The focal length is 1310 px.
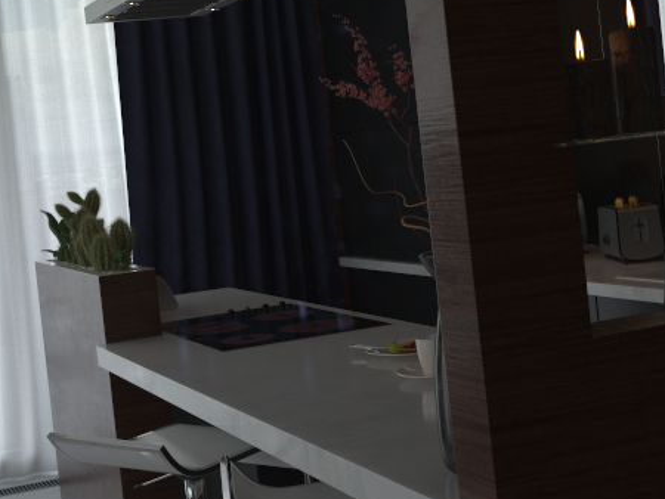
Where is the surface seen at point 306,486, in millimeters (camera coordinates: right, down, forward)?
(-52, 455, 2553)

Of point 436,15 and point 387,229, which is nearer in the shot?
point 436,15

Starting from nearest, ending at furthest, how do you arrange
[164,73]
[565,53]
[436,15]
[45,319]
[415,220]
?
[436,15] → [565,53] → [45,319] → [415,220] → [164,73]

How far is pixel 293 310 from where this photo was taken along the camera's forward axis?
4.19 meters

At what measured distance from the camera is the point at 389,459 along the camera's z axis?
7.15 feet

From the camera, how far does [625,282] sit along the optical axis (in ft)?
13.4

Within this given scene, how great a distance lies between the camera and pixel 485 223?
5.88 feet

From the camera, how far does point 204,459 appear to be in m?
2.85

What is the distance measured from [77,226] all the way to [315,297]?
6.33 feet

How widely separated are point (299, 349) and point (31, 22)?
272 centimetres

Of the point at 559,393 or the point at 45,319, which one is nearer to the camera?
the point at 559,393

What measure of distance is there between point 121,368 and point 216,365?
420 millimetres

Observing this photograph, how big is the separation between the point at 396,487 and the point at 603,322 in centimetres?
40

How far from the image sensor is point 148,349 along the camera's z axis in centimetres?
369

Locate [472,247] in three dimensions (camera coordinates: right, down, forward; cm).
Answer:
(19, 0, 178)

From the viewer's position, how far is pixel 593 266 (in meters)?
4.60

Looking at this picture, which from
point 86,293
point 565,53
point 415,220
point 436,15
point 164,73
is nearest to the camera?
point 436,15

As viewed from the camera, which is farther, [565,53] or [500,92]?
[565,53]

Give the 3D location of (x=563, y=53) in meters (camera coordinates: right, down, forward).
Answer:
(0.34, -0.29, 1.92)

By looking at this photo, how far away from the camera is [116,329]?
153 inches

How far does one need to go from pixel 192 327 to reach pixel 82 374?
1.55 ft

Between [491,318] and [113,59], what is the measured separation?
13.6ft

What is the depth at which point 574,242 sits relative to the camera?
6.06ft
